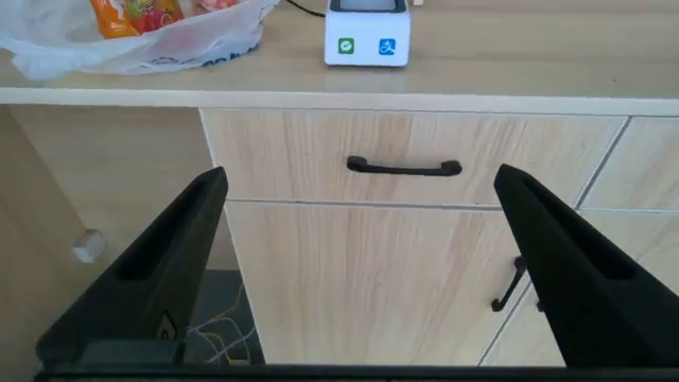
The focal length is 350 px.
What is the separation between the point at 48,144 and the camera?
37.09 inches

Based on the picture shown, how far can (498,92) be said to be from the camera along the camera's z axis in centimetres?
35.6

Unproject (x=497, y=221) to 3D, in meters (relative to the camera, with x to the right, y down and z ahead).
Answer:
(0.220, 0.039, 0.479)

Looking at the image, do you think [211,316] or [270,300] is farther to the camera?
[211,316]

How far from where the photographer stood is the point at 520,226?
0.107 m

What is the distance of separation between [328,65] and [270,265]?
0.309 meters

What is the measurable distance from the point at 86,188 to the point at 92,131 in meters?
0.241

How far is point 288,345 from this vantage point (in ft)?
2.323

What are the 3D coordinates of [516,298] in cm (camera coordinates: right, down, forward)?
(29.8, 17.6, 57.7)

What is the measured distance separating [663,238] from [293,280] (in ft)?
1.841

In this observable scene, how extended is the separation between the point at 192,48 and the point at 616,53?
53.1 centimetres

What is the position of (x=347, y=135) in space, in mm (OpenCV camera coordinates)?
(11, -63, 382)

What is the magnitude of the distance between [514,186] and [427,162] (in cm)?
30.4

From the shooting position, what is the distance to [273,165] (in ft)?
1.343

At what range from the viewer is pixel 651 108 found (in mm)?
363

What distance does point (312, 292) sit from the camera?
22.84 inches

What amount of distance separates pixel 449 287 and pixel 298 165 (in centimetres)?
33.8

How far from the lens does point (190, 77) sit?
14.61 inches

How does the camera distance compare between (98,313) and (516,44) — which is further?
(516,44)

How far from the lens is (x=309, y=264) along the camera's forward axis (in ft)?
1.760

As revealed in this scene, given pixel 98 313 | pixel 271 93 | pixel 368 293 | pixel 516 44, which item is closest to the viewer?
pixel 98 313

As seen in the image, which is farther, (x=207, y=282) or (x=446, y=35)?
(x=207, y=282)

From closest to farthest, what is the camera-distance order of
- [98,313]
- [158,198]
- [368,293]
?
1. [98,313]
2. [368,293]
3. [158,198]
